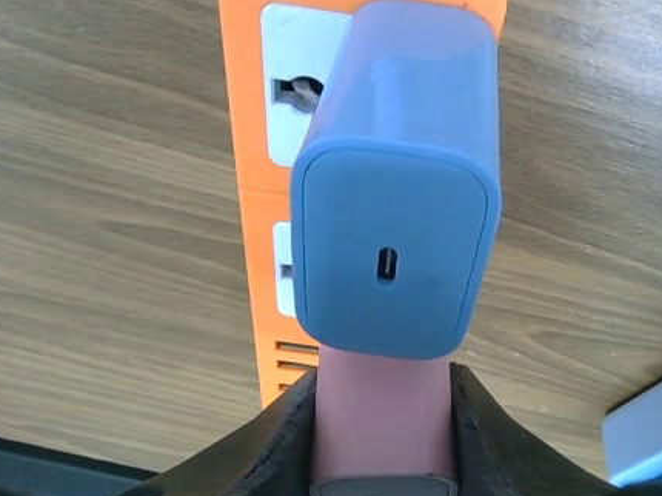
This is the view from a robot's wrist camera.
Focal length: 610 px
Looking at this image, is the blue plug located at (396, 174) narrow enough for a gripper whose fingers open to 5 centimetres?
Yes.
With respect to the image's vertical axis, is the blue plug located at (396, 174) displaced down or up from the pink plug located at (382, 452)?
Up.
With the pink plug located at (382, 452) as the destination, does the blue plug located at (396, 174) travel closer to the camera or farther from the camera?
Farther.
